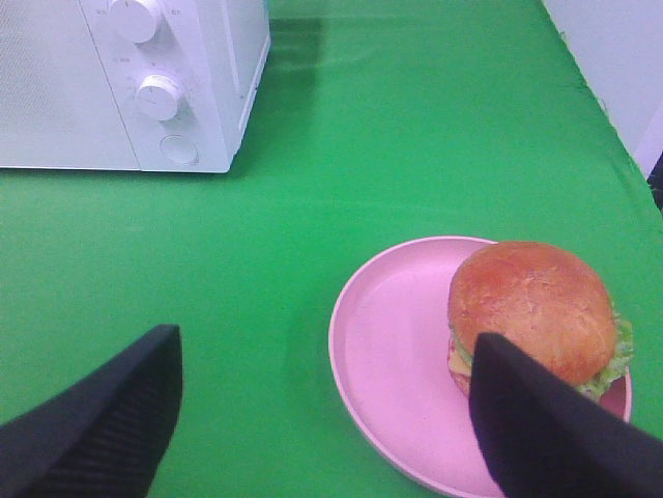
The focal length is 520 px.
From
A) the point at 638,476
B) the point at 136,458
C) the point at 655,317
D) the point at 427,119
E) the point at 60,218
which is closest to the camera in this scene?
the point at 638,476

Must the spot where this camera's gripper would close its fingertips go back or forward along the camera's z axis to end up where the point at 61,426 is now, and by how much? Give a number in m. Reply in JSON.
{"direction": "back", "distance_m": 0.048}

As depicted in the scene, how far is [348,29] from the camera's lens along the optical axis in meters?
0.784

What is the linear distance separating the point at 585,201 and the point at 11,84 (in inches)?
21.79

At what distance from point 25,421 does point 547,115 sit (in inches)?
25.46

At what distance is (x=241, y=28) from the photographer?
56.3 centimetres

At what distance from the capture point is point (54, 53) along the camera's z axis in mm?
452

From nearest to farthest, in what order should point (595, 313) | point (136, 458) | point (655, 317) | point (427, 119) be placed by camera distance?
1. point (136, 458)
2. point (595, 313)
3. point (655, 317)
4. point (427, 119)

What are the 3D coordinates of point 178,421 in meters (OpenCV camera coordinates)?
(-0.108, 0.136, 0.369)

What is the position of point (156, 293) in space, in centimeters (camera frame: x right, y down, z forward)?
(-15.0, 5.5, 44.6)

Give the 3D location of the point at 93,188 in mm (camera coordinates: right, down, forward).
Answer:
(-247, -42, 541)

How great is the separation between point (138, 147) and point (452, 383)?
14.48 inches

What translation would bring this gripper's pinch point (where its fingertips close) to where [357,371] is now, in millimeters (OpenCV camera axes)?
(19, 75, 265)

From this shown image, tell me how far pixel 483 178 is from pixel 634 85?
7.96 inches

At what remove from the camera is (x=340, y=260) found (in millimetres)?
468

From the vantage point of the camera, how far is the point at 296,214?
511 mm

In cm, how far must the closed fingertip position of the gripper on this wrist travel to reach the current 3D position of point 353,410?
25.1

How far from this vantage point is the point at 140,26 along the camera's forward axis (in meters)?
0.411

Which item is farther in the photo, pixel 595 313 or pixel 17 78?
pixel 17 78

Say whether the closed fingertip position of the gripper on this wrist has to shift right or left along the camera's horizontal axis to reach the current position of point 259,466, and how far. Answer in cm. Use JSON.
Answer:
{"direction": "left", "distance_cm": 4.9}

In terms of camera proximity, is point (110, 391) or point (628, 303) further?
point (628, 303)

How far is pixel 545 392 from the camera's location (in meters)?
0.090

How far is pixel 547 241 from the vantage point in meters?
0.482

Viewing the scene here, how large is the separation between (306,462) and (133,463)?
0.285 m

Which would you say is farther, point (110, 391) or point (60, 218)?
point (60, 218)

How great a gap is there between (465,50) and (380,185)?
1.030ft

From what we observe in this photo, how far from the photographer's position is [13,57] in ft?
1.490
